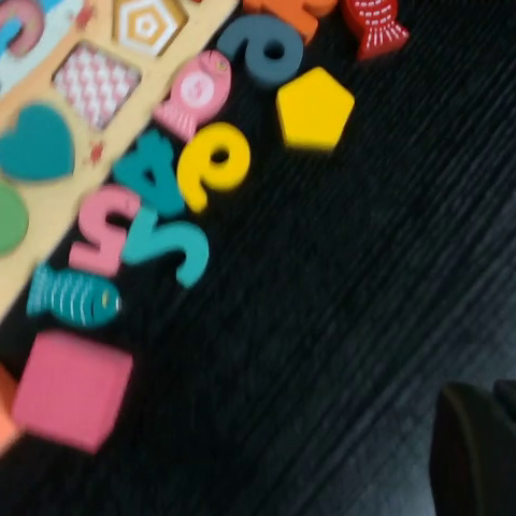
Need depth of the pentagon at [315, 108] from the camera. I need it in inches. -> 11.6 inches.
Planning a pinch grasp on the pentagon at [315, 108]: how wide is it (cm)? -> 3.3 centimeters.
